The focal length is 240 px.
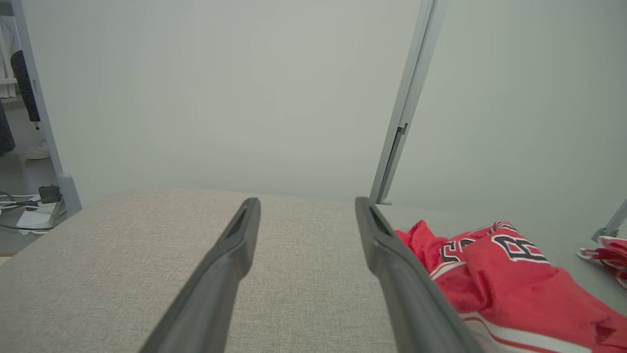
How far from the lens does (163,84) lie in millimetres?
613

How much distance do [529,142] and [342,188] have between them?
24.92 inches

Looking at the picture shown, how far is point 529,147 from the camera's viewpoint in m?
0.771

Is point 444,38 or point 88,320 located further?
point 444,38

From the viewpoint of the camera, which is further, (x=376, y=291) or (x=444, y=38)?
(x=444, y=38)

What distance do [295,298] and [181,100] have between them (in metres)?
0.614

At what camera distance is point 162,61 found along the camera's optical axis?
591 millimetres

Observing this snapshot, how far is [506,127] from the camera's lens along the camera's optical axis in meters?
0.738

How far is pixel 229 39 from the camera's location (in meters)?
0.586

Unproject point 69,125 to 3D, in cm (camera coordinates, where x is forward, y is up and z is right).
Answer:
(63.2, 17.3, -67.4)

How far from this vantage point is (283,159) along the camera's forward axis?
73.2 cm

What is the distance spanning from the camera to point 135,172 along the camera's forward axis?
0.707 m

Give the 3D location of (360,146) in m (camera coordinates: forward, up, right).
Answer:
(0.736, 0.125, 0.144)

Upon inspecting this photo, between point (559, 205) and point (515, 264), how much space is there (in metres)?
1.027

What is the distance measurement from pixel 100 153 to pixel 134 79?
0.251m

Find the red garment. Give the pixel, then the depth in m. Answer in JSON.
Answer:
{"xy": [505, 274], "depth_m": 0.192}

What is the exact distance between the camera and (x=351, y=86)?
0.658m

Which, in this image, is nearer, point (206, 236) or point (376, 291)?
point (376, 291)
